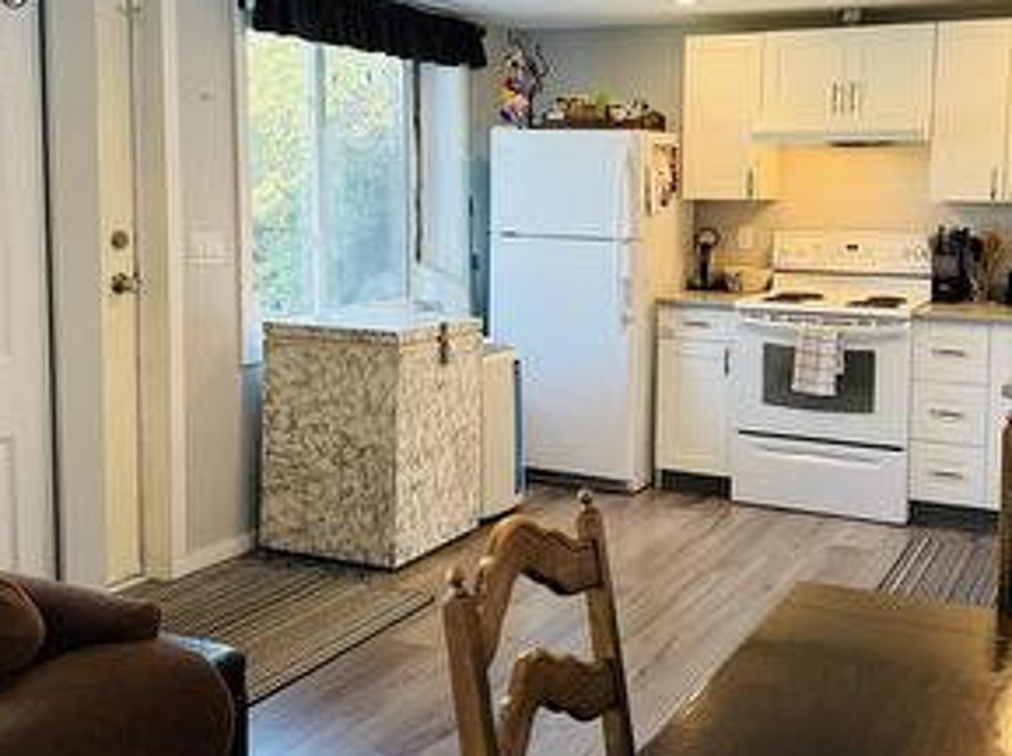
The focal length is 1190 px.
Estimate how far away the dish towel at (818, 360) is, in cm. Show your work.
Endpoints: (818, 324), (818, 397)
Physical size ≈ 30.9 cm
Apparent size = 397 − 324 = 73 px
Distance from the camera = focal length × physical size / apparent size = 1190 × 30.9 / 73 = 503.7 cm
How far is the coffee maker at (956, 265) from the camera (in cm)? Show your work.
Endpoints: (956, 226), (956, 303)
Physical size ≈ 34.9 cm
Apparent size = 303 − 226 = 77 px
Distance from the camera = focal length × physical size / apparent size = 1190 × 34.9 / 77 = 539.4 cm
